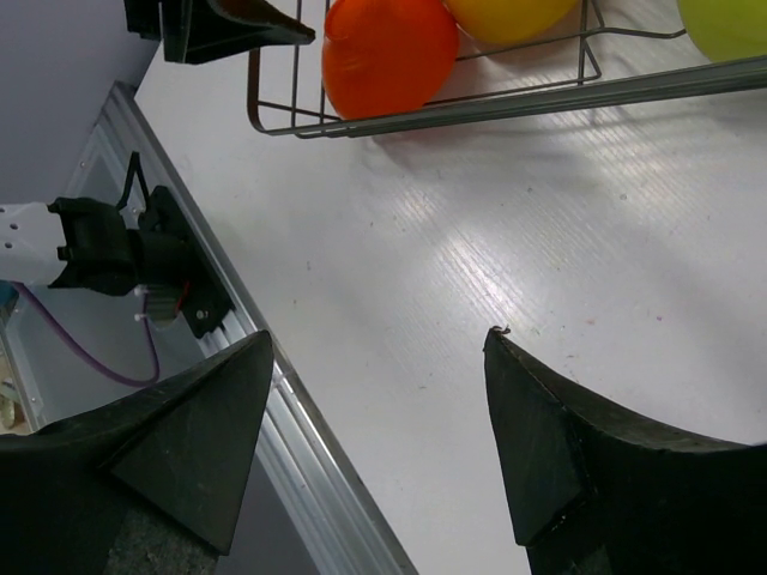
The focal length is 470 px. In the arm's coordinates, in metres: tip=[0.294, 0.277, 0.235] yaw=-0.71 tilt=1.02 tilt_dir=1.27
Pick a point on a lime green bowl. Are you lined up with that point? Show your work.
Lime green bowl: pixel (728, 29)
Where the gripper would land if lowered vertically: (559, 317)
Error right in the image ≈ 0.098 m
Error up in the image ≈ 0.130 m
Image right, in the arm's axes = (cos(yaw), sin(yaw)) = (cos(-0.71), sin(-0.71)) = (0.758, -0.652)
Image up, in the arm's axes = (-sin(yaw), cos(yaw)) = (0.652, 0.758)
Move = error right * image right + error up * image up = 0.098 * (0.758, -0.652) + 0.130 * (0.652, 0.758) = (0.159, 0.035) m
Goal = tip + move = (0.294, 0.277) + (0.159, 0.035) = (0.453, 0.312) m
Distance to move = sqrt(0.159^2 + 0.035^2) = 0.163 m
Lined up (within 0.02 m)? 0.163 >= 0.02, so no
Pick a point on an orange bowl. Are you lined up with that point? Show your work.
Orange bowl: pixel (390, 50)
Where the gripper would land if lowered vertically: (559, 317)
Error right in the image ≈ -0.088 m
Error up in the image ≈ 0.183 m
Image right, in the arm's axes = (cos(yaw), sin(yaw)) = (cos(-0.71), sin(-0.71)) = (0.758, -0.652)
Image up, in the arm's axes = (-sin(yaw), cos(yaw)) = (0.652, 0.758)
Move = error right * image right + error up * image up = -0.088 * (0.758, -0.652) + 0.183 * (0.652, 0.758) = (0.053, 0.196) m
Goal = tip + move = (0.294, 0.277) + (0.053, 0.196) = (0.347, 0.473) m
Distance to move = sqrt(0.053^2 + 0.196^2) = 0.203 m
Lined up (within 0.02 m)? 0.203 >= 0.02, so no
